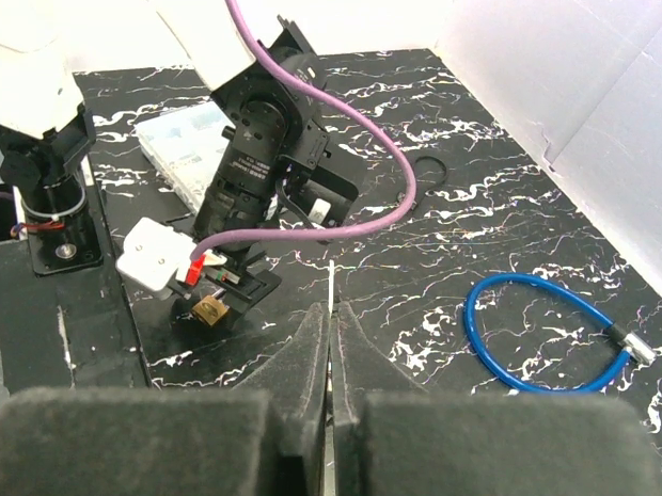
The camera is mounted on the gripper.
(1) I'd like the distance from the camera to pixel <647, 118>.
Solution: 26.3 inches
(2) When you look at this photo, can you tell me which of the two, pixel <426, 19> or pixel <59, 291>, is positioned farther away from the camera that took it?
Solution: pixel <426, 19>
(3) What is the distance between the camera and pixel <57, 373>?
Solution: 17.4 inches
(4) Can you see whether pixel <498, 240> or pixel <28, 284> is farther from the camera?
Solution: pixel <498, 240>
